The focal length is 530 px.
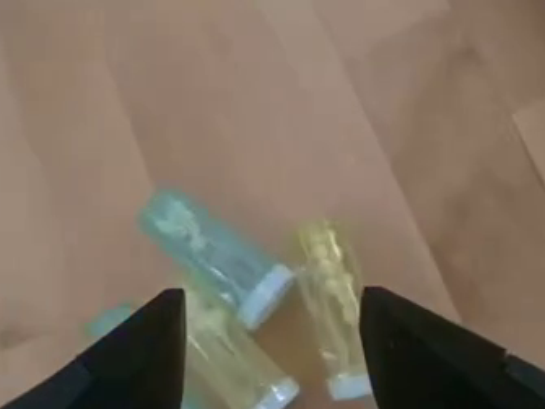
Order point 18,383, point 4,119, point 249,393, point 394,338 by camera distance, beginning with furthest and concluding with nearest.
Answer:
point 4,119, point 18,383, point 249,393, point 394,338

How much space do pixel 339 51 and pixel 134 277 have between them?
12.4 cm

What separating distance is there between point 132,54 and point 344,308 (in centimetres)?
14.2

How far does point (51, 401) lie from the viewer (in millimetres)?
59

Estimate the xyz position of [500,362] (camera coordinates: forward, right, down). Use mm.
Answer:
(75, 32, 22)

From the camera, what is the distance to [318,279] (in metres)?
0.196

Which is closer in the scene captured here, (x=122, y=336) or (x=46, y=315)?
(x=122, y=336)

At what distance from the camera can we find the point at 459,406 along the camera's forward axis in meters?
0.073

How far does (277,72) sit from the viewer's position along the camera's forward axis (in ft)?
0.716

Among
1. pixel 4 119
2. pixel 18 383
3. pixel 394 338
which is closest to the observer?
pixel 394 338

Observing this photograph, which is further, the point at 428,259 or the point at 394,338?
the point at 428,259

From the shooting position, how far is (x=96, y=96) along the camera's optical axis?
231mm

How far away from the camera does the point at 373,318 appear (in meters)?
0.103

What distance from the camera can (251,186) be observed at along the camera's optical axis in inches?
8.33

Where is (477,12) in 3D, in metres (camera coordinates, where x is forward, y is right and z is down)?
(0.209, 0.078, -0.073)

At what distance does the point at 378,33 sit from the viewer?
214 mm

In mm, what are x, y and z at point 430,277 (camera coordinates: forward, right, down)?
(194, 57, 27)

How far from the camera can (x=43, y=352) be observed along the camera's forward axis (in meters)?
0.214

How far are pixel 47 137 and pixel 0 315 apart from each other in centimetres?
8.1

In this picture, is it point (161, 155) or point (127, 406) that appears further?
point (161, 155)

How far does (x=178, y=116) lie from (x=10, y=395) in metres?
0.139
